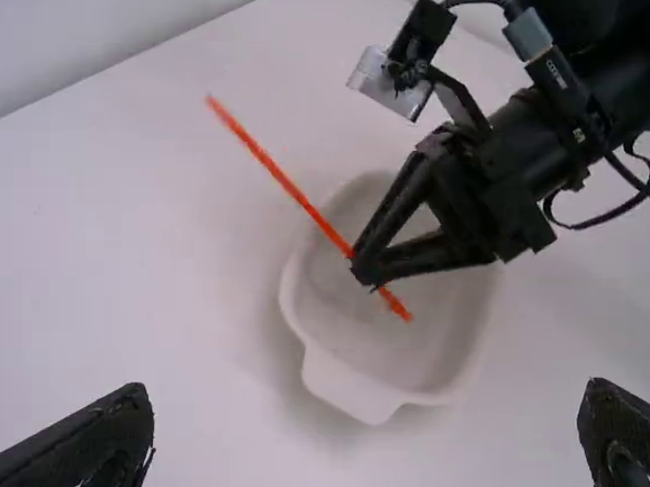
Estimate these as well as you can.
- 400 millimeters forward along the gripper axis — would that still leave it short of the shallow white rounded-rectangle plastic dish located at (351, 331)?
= no
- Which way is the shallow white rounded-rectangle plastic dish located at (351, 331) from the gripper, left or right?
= left
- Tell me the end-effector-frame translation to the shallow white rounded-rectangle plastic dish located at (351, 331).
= 10 millimeters to the left, 124 millimeters down, 189 millimeters forward
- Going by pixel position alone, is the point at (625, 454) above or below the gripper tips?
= below
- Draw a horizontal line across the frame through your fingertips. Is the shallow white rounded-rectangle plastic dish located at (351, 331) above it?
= yes
